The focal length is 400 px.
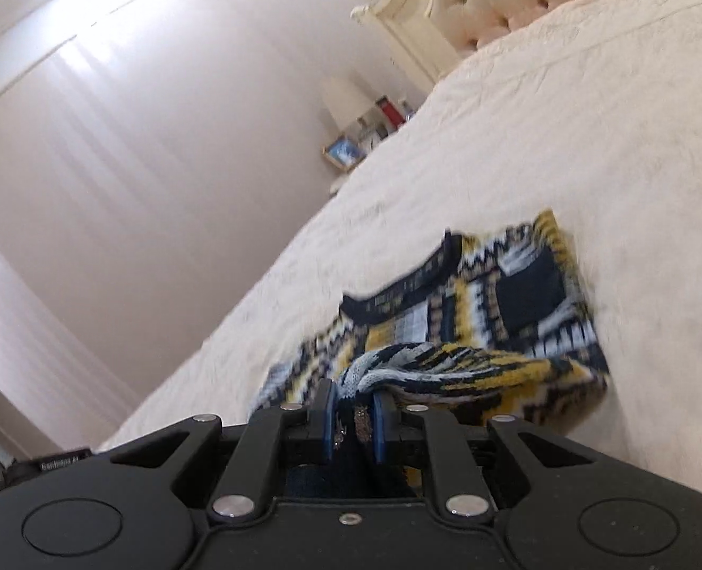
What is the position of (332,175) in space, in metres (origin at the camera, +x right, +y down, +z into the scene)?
(-0.082, -0.473, 1.666)

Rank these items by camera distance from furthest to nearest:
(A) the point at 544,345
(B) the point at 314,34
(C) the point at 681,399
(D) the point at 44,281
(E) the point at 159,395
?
(B) the point at 314,34
(D) the point at 44,281
(E) the point at 159,395
(A) the point at 544,345
(C) the point at 681,399

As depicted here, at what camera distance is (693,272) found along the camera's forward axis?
0.673 ft

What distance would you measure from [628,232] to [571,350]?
0.430 feet

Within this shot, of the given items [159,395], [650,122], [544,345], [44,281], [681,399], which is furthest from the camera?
[44,281]

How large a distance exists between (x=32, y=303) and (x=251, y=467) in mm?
1626

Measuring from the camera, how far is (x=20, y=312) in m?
1.136

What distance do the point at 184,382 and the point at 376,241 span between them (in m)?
0.514

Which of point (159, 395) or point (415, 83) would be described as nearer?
point (159, 395)

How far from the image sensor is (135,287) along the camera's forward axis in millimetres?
1345

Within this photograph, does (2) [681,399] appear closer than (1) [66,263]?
Yes

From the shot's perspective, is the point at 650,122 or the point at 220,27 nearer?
the point at 650,122

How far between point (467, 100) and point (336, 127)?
3.026 ft

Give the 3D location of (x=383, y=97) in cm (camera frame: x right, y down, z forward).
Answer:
(12.4, -73.9, 144.0)

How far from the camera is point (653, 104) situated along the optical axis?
0.343 metres

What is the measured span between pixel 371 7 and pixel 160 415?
1379 mm

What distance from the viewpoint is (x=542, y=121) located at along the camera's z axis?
1.742 feet

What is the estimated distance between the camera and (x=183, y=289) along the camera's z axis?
1.421 metres

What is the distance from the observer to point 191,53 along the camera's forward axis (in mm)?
1398

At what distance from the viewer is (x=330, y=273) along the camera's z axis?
2.268 ft

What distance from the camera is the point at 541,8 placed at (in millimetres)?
784

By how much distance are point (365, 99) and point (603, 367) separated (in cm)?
151.8

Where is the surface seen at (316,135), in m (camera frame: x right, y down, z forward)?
(-0.151, -0.648, 1.633)
